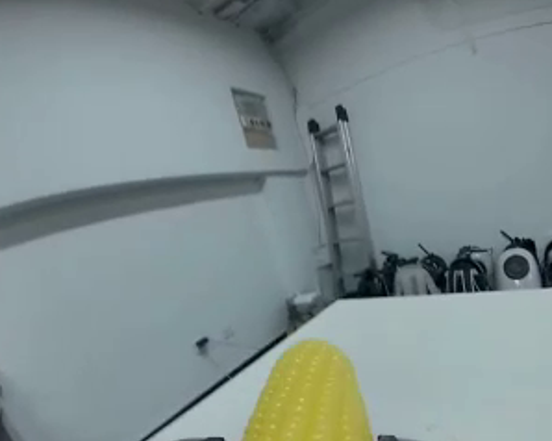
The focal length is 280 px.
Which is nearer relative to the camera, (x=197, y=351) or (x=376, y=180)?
(x=197, y=351)

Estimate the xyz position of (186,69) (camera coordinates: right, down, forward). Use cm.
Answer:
(-66.5, -114.9, 206.4)

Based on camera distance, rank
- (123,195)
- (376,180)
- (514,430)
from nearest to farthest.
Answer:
(514,430) < (123,195) < (376,180)

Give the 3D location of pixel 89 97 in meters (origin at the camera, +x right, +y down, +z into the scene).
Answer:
(-1.049, -0.751, 1.482)

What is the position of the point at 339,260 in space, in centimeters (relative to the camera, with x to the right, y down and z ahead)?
(68.2, 41.0, 292.1)

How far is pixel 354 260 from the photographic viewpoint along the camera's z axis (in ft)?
9.316

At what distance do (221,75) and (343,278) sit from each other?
2.259 metres

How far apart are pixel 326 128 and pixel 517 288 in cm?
220.7

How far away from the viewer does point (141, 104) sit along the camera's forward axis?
1.733 m

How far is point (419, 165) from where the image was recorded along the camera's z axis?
7.924 ft

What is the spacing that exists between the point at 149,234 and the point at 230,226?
663mm

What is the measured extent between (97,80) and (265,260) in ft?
5.797

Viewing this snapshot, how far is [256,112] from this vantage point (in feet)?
8.447

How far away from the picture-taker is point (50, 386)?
1050 millimetres

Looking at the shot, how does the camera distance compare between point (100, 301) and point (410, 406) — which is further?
point (100, 301)

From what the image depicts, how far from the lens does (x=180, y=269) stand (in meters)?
1.804

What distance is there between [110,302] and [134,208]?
1.920 feet

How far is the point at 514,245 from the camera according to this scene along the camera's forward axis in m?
1.733

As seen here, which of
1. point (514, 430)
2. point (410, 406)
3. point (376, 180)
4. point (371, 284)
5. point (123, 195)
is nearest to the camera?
point (514, 430)

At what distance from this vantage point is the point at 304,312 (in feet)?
6.407

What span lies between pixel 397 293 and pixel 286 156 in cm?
163.5

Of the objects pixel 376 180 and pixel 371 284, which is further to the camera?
pixel 376 180

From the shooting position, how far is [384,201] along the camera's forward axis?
8.696ft
